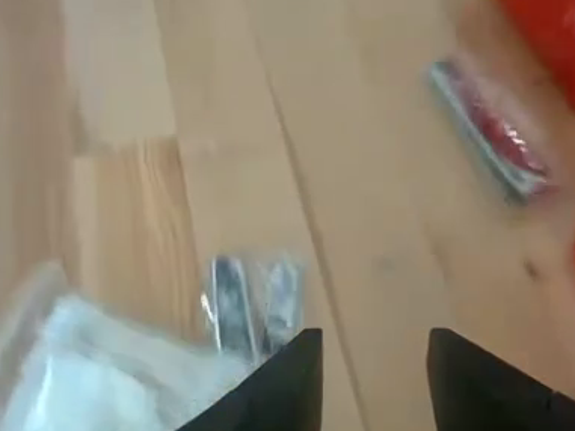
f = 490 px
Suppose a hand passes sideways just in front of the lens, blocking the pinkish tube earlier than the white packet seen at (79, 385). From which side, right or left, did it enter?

Right

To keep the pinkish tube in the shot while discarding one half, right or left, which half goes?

Left

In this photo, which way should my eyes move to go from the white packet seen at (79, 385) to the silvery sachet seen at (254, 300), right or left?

Right

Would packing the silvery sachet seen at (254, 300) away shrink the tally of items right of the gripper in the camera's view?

No

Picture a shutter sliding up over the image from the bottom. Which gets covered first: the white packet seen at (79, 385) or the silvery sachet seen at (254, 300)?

The white packet

